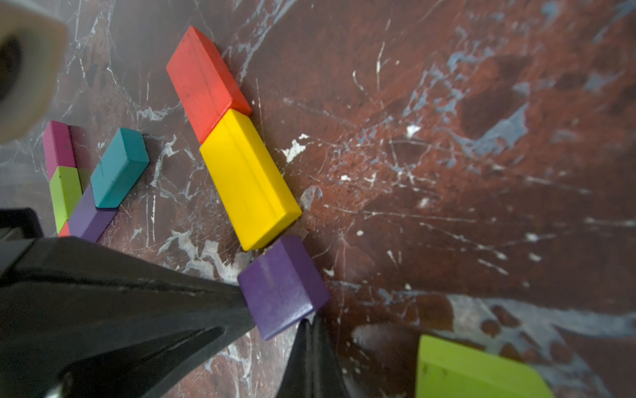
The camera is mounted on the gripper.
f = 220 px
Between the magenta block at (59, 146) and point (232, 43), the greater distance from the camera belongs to the magenta block at (59, 146).
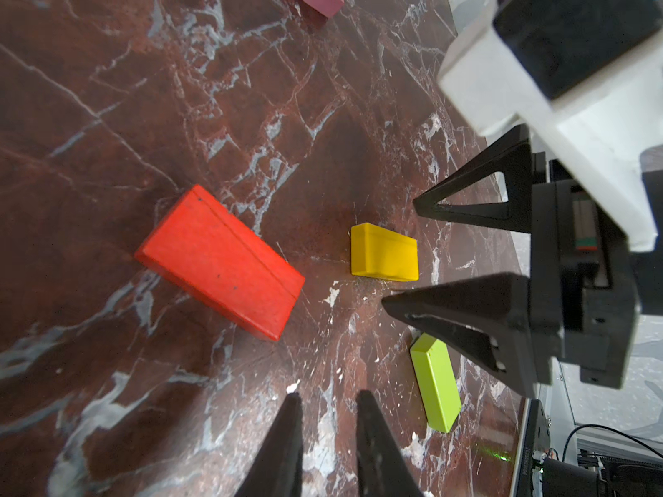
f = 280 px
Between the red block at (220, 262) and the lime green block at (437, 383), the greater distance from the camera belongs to the lime green block.
